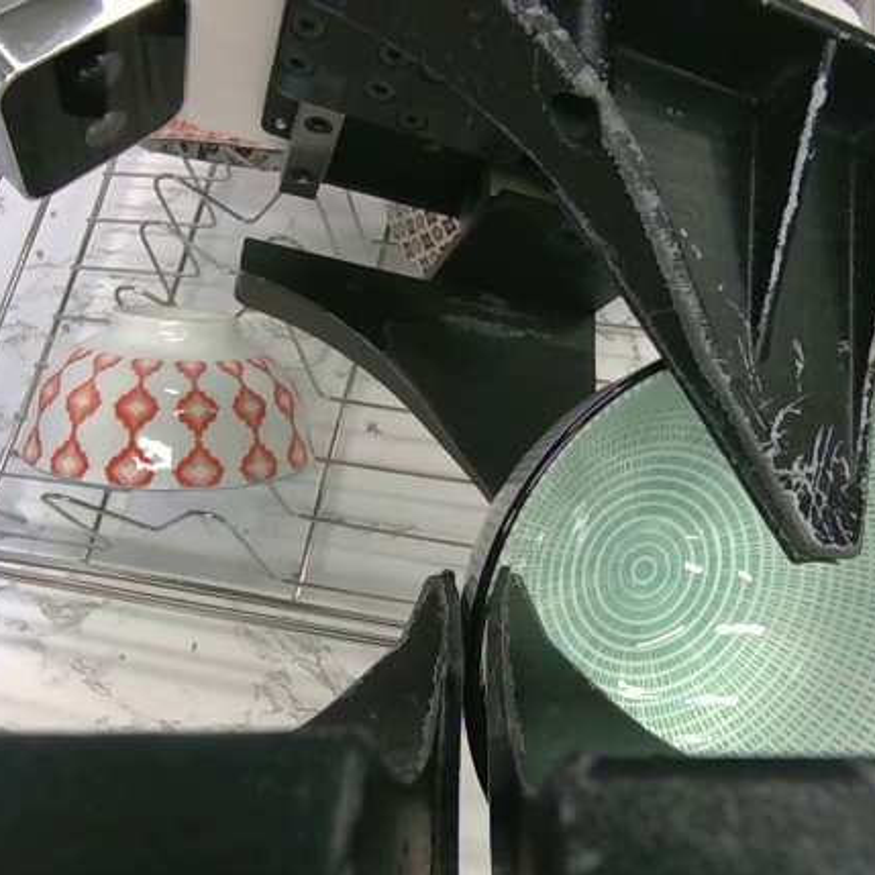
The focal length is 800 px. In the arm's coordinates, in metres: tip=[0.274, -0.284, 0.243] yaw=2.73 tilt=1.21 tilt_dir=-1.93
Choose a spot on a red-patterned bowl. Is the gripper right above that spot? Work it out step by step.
Red-patterned bowl: pixel (166, 402)
Where the gripper would land: (560, 693)
Gap right in the picture ≈ -0.131 m
Gap up in the picture ≈ 0.092 m
Picture right, in the arm's axes = (cos(yaw), sin(yaw)) = (cos(2.73), sin(2.73)) = (-0.916, 0.400)
Picture up, in the arm's axes = (-sin(yaw), cos(yaw)) = (-0.400, -0.916)
Move = gap right × picture right + gap up × picture up = -0.131 × (-0.916, 0.400) + 0.092 × (-0.400, -0.916) = (0.083, -0.137) m
Target = tip + move = (0.274, -0.284) + (0.083, -0.137) = (0.357, -0.421) m
Length of the move = √(0.083² + (-0.137)²) = 0.160 m
Lined up (within 0.02 m)? 0.160 ≥ 0.02, so no
